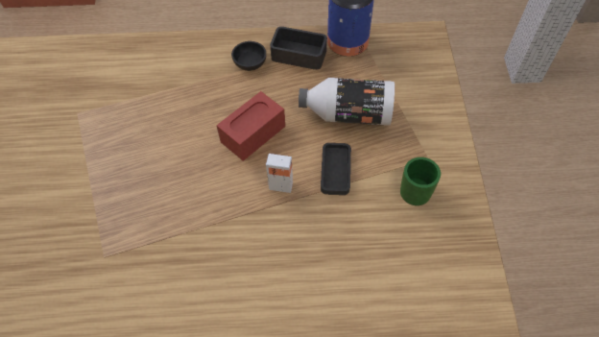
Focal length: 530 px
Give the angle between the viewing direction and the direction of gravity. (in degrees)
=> 34
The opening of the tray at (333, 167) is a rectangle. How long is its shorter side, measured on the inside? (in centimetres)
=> 4
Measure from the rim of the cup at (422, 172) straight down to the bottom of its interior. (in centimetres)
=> 5
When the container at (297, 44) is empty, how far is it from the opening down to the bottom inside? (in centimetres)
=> 3
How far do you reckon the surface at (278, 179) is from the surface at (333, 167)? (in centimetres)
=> 10
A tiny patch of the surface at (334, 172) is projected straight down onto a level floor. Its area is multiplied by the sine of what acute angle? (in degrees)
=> 90
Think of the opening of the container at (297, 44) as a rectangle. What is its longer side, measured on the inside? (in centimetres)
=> 8
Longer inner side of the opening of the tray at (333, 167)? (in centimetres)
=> 8
